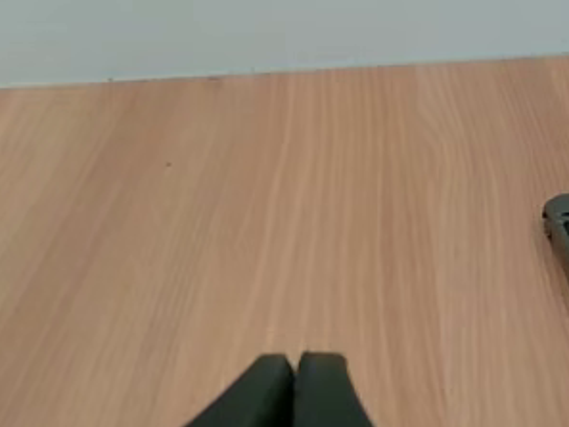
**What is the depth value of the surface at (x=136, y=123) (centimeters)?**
45.8 cm

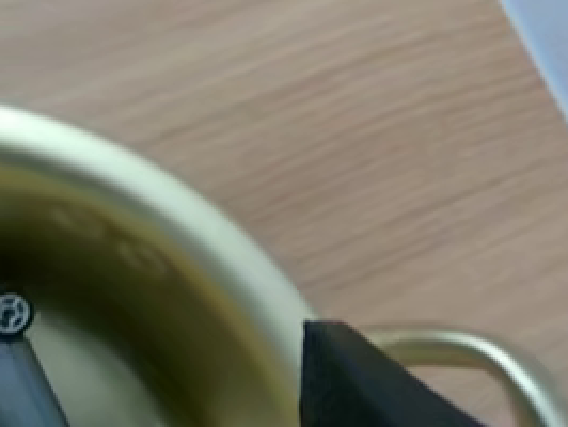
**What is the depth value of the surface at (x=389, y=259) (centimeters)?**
23.4 cm

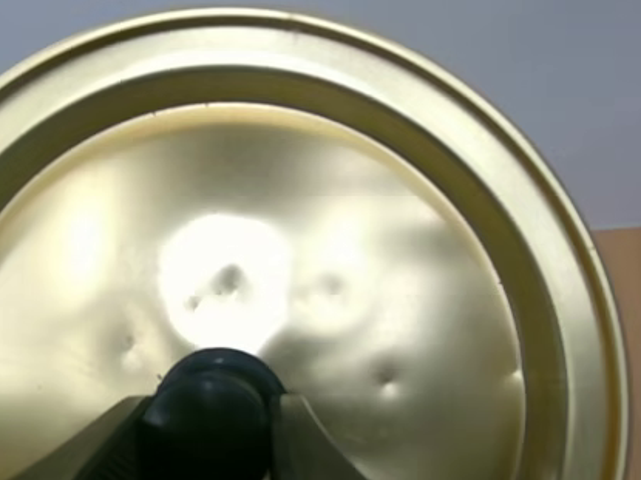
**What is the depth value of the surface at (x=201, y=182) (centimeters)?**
16.0 cm

